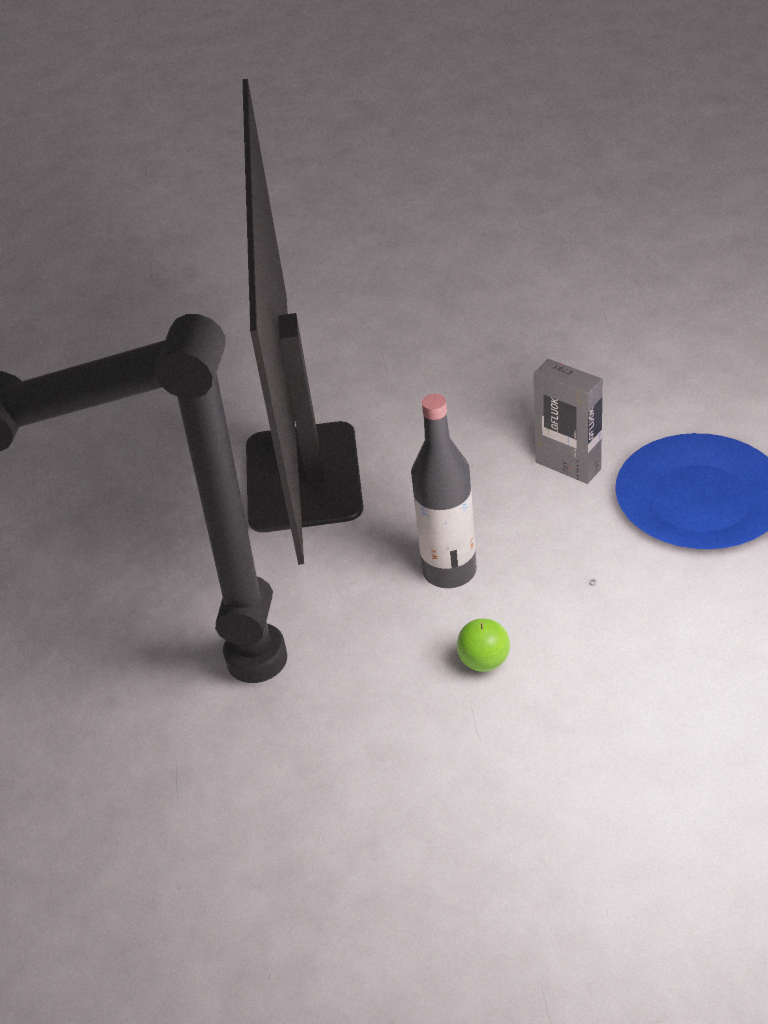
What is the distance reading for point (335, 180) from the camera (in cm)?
266.3

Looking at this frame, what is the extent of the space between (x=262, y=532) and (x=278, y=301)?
1.094ft

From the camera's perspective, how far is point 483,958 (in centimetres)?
146.8

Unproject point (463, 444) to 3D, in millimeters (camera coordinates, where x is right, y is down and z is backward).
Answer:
(121, -103, -2069)

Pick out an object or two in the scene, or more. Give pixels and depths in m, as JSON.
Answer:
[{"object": "bottle", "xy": [443, 502], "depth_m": 1.746}, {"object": "plate", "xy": [696, 490], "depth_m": 1.943}]

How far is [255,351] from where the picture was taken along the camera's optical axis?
1.509 m

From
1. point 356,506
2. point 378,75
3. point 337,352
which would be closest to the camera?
point 356,506

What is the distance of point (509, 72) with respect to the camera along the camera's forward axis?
2913 millimetres

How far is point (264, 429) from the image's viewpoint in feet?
7.024

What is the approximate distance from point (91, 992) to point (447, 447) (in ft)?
2.501

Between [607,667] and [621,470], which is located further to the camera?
[621,470]

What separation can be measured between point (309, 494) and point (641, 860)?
0.749m

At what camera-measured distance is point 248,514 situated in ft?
6.533

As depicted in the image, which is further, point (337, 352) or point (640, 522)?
point (337, 352)

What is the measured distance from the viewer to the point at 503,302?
2320 mm

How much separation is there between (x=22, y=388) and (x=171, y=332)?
0.603 ft

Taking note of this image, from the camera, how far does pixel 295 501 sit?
173.9cm

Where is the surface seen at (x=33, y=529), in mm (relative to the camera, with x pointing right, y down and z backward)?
(-523, 26, -2027)
